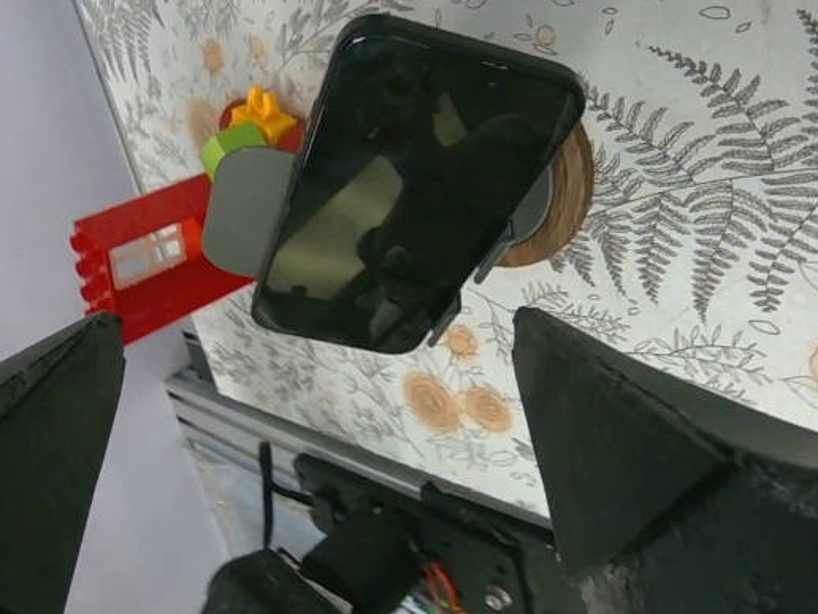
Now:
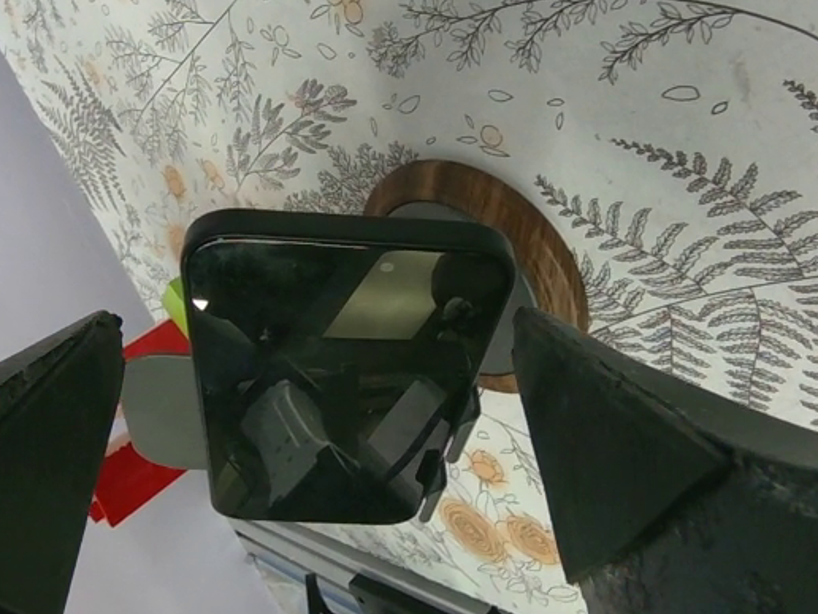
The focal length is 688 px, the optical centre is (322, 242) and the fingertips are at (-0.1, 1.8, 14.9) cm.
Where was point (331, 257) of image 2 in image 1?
[453, 68]
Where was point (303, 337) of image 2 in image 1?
[404, 142]
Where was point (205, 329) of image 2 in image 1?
[327, 120]
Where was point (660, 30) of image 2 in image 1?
out of view
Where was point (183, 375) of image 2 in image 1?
[277, 173]
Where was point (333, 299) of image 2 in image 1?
[436, 109]
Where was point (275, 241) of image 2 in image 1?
[421, 44]
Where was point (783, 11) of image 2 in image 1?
out of view
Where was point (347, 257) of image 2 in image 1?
[466, 72]
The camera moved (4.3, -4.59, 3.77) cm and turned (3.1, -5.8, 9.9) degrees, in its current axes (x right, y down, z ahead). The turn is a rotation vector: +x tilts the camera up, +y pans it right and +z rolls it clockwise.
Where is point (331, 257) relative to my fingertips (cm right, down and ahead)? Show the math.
In image 1: (453, 68)
Lens distortion: small
Corrected for the turn = (453, 68) rotated by (-3.1, 5.8, -9.9) degrees = (495, 77)
Disparity in y = 77 - 257 = -180 px
Pixels from centre = 77 - 242 = -165 px
Depth = (focal length * move down - pixels from centre * move ahead) / disparity = (688 * (-4.59) - (-165) * 3.77) / (-180) = (-3157.92 - (-622.05)) / (-180) = -2535.87 / (-180) = 14.1 cm
Right of the camera = (x - centre x) * depth / focal length = (331 - 322) * 14.1 / 688 = 0.2 cm
Down from the camera = (y - centre y) * depth / focal length = (257 - 242) * 14.1 / 688 = 0.3 cm
Offset = (right, down, depth) - fingertips = (0.2, 0.3, 14.1) - (-0.1, 1.8, 14.9) = (0.3, -1.5, -0.8) cm
Between the fingers? maybe
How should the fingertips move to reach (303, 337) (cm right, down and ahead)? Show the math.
In image 1: (404, 142)
Lens distortion: small
Corrected for the turn = (404, 142) rotated by (-3.1, 5.8, -9.9) degrees = (459, 160)
Disparity in y = 160 - 337 = -177 px
Pixels from centre = 160 - 242 = -82 px
Depth = (focal length * move down - pixels from centre * move ahead) / disparity = (688 * (-4.59) - (-82) * 3.77) / (-177) = (-3157.92 - (-309.14)) / (-177) = -2848.78 / (-177) = 16.1 cm
Right of the camera = (x - centre x) * depth / focal length = (303 - 322) * 16.1 / 688 = -0.4 cm
Down from the camera = (y - centre y) * depth / focal length = (337 - 242) * 16.1 / 688 = 2.2 cm
Offset = (right, down, depth) - fingertips = (-0.4, 2.2, 16.1) - (-0.1, 1.8, 14.9) = (-0.3, 0.4, 1.2) cm
Between the fingers? maybe
